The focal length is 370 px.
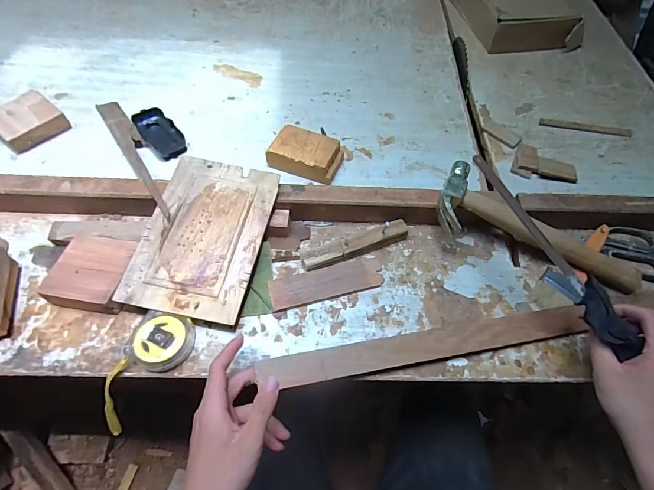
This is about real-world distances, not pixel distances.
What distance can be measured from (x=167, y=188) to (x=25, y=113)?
31.8 centimetres

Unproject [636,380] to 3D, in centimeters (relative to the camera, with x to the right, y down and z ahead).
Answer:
(29.3, 12.8, 33.3)

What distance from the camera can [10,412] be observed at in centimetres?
100.7

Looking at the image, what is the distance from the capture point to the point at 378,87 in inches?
30.29

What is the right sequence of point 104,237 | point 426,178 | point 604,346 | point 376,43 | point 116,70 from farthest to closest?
1. point 376,43
2. point 116,70
3. point 426,178
4. point 104,237
5. point 604,346

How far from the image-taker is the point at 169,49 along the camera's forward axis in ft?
2.674

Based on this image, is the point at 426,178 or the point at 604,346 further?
the point at 426,178

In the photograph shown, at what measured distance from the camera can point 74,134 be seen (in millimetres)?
677

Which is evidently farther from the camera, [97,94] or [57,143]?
[97,94]

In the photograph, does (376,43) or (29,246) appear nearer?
(29,246)

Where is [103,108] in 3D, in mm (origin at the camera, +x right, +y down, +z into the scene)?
(-399, -246, 706)

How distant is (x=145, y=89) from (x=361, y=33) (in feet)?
1.619

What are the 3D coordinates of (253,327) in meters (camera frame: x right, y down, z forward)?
(-0.091, 0.105, 0.483)

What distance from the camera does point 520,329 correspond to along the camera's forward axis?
0.463m

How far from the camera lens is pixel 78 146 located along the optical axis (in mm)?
670

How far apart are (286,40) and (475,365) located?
2.556 feet

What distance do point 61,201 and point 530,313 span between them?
0.668m

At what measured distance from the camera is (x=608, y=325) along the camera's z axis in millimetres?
358

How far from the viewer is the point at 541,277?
50.8cm

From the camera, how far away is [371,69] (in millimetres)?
804

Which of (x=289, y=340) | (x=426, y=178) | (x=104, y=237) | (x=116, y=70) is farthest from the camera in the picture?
(x=116, y=70)

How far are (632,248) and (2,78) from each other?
1.142 meters

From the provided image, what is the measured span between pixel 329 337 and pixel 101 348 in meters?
0.272
